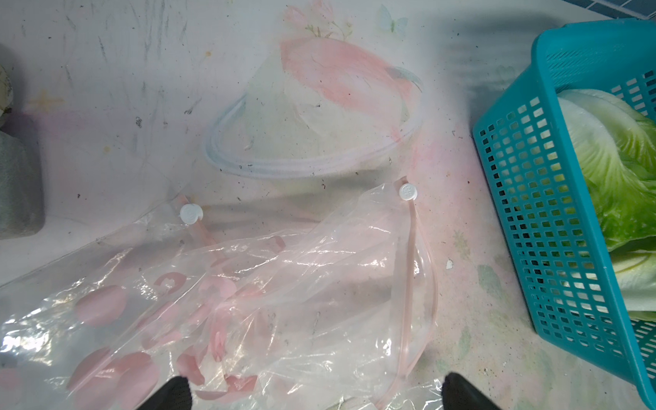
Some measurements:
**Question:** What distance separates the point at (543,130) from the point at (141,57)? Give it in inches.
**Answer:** About 14.8 inches.

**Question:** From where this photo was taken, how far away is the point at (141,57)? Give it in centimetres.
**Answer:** About 23.3 centimetres.

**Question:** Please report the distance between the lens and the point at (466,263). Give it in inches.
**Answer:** About 12.6 inches.

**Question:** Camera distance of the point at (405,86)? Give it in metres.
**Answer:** About 0.335 metres.

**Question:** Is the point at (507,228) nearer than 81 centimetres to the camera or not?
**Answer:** Yes.

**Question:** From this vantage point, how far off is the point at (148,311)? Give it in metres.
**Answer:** About 0.197 metres.

